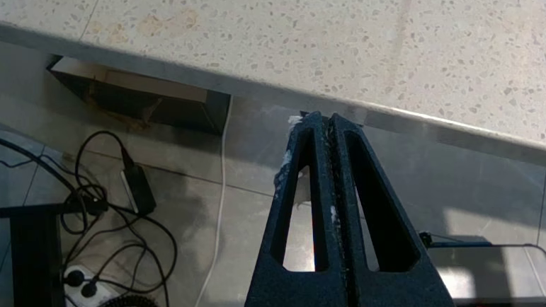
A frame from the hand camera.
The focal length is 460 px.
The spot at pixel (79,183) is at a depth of 108.8 centimeters.
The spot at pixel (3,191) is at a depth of 114.8 centimeters.
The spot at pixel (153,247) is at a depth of 106.0 centimeters.
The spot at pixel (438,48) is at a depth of 26.5 centimeters.
